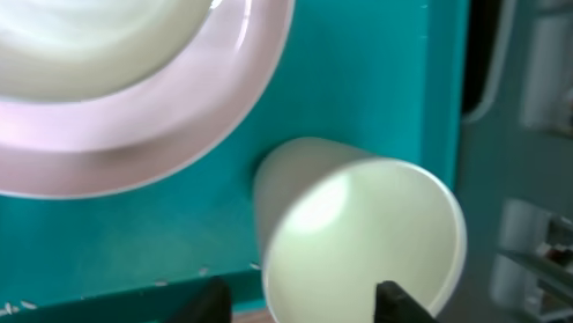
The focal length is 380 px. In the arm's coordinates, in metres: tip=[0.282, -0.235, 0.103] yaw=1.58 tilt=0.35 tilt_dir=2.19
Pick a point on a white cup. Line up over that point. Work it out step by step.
White cup: at (361, 220)
Where the gripper would land: (274, 243)
Gap right in the image ≈ 0.055 m
Gap up in the image ≈ -0.019 m (measured parallel to the ground, though from here the point appears above the landing spot)
Image right, in the arm's axes = (cos(yaw), sin(yaw)) = (cos(1.58), sin(1.58)) = (-0.009, 1.000)
Image up, in the arm's axes = (-sin(yaw), cos(yaw)) = (-1.000, -0.009)
Move = gap right × image right + gap up × image up = 0.055 × (-0.009, 1.000) + (-0.019) × (-1.000, -0.009) = (0.019, 0.055) m
Target = tip + move = (0.282, -0.235) + (0.019, 0.055) = (0.301, -0.180) m
Distance to move = √(0.019² + 0.055²) = 0.058 m
Lined up before moving (within 0.02 m)? 0.058 ≥ 0.02, so no
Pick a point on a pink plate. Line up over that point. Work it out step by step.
Pink plate: at (88, 148)
Where the gripper would land: (274, 243)
Gap right in the image ≈ -0.070 m
Gap up in the image ≈ 0.020 m
Image right, in the arm's axes = (cos(yaw), sin(yaw)) = (cos(1.58), sin(1.58)) = (-0.009, 1.000)
Image up, in the arm's axes = (-sin(yaw), cos(yaw)) = (-1.000, -0.009)
Move = gap right × image right + gap up × image up = -0.070 × (-0.009, 1.000) + 0.020 × (-1.000, -0.009) = (-0.019, -0.070) m
Target = tip + move = (0.282, -0.235) + (-0.019, -0.070) = (0.263, -0.305) m
Distance to move = √((-0.019)² + (-0.070)²) = 0.073 m
Lined up before moving (within 0.02 m)? 0.073 ≥ 0.02, so no
